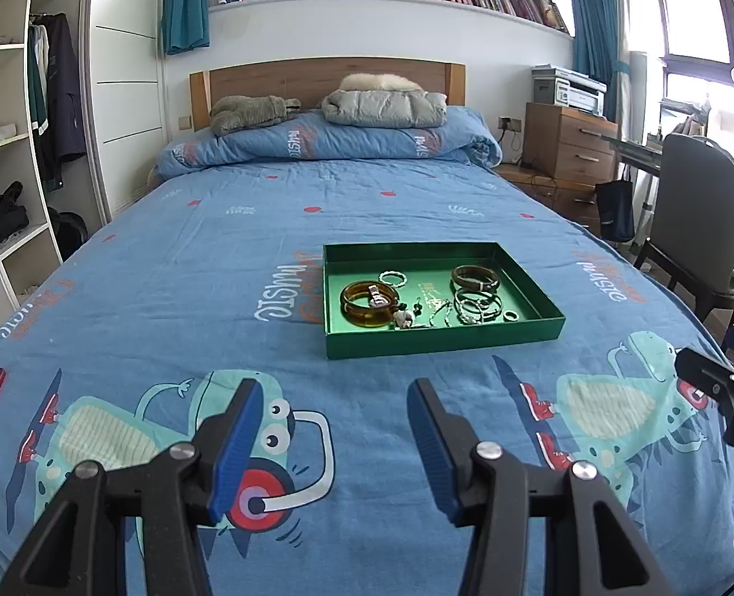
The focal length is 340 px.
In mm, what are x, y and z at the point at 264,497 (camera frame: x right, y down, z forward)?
(-80, 163, 233)

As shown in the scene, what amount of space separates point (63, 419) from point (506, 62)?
7.896 ft

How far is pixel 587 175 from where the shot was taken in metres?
1.624

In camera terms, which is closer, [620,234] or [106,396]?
[106,396]

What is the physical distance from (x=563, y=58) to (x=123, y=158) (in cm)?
268.3

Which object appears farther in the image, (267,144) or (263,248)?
(267,144)

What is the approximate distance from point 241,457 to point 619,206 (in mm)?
2026

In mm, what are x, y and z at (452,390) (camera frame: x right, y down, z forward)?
(87, 93, 329)

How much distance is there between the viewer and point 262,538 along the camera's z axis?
202mm

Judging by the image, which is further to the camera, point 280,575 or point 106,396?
point 106,396

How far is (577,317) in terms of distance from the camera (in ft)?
1.421

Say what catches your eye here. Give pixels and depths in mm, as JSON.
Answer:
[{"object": "green tray", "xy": [443, 345], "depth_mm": 371}]

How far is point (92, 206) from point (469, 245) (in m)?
1.580

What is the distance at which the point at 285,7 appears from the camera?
1.346m

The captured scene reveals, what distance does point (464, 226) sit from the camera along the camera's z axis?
0.730m

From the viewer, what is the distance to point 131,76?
1.149m

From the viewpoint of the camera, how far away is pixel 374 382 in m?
0.339

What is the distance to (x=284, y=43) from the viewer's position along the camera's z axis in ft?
4.806
